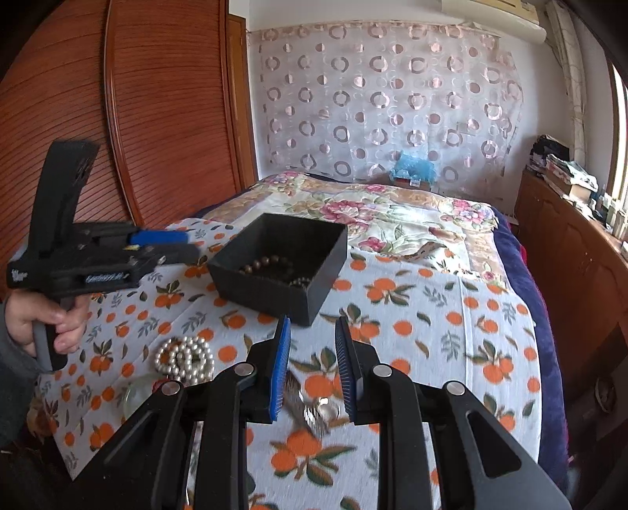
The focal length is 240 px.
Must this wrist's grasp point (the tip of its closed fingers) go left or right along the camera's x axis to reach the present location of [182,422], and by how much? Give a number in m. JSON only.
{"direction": "left", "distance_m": 0.044}

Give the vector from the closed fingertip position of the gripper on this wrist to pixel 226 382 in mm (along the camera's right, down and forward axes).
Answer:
(-30, 3, -59)

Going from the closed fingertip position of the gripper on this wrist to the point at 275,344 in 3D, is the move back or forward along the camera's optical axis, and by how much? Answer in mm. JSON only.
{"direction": "back", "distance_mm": 32}

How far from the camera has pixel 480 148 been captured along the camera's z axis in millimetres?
1408

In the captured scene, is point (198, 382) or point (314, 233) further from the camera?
point (314, 233)

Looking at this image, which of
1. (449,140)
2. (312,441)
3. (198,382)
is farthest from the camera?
(449,140)

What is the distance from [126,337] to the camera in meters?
0.235

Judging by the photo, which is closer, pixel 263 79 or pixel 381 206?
pixel 381 206

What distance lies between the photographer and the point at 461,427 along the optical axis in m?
0.047

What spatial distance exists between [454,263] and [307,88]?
1919 mm

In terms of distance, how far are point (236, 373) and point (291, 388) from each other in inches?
5.50

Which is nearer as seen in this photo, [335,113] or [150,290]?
[150,290]

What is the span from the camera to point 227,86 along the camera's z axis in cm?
102.3

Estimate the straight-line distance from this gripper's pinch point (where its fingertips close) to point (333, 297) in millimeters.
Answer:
155

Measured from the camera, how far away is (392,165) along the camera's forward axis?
1864 millimetres

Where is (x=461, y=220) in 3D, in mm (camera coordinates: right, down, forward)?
(745, -222, 1033)

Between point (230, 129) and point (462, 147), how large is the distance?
1.700 m

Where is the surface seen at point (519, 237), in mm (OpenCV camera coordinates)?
(1667, -222, 1408)

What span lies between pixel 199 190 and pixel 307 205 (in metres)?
0.575

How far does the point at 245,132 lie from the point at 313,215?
151.4 cm

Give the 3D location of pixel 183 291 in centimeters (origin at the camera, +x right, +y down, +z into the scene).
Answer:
(-18.1, 3.7, 30.3)

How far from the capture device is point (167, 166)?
0.886 m

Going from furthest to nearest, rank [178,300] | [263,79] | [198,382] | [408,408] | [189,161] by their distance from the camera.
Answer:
[263,79] > [189,161] > [178,300] > [198,382] > [408,408]

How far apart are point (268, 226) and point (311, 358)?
202 mm

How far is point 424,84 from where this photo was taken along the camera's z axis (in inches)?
52.46

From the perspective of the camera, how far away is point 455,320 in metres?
0.237

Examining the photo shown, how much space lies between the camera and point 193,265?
348 millimetres
